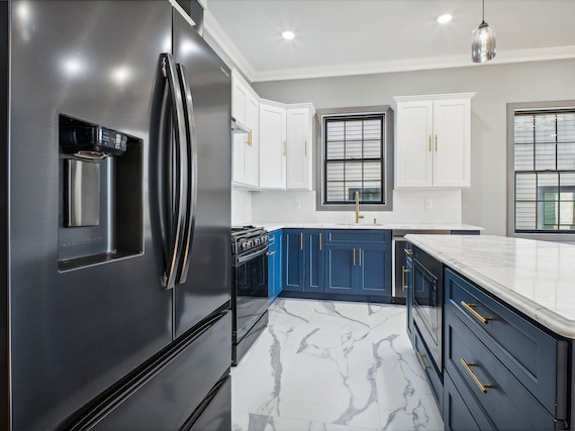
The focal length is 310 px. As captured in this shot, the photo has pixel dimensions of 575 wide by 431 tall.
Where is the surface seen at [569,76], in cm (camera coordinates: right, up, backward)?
(346, 171, -372)

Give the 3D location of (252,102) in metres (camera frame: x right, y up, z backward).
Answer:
(-0.41, 1.33, -3.71)

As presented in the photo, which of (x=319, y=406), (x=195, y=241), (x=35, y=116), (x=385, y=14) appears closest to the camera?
(x=35, y=116)

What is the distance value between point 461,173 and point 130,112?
382 centimetres

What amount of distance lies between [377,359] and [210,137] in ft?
6.51

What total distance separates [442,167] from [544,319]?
3.44 metres

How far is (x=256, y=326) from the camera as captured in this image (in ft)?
8.57

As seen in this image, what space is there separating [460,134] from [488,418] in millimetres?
3447

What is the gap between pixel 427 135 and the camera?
12.3 feet

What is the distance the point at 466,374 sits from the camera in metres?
1.17

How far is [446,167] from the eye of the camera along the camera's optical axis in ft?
12.2

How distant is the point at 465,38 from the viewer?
3476 millimetres

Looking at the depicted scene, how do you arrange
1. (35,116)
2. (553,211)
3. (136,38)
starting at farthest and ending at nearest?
1. (553,211)
2. (136,38)
3. (35,116)

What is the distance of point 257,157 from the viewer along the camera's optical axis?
3835 mm

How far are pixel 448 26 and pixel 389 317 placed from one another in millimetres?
3115

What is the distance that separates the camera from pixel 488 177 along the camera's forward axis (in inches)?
155

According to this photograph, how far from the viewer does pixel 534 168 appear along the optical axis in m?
3.91

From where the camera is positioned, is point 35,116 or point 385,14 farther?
point 385,14

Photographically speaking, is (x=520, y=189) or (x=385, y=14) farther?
(x=520, y=189)

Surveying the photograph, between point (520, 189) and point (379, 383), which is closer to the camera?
point (379, 383)

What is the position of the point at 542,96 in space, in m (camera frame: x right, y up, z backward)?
(3.18, 1.49, -3.79)

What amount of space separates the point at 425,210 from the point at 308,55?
2.51 metres

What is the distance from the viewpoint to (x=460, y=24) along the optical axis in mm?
3207
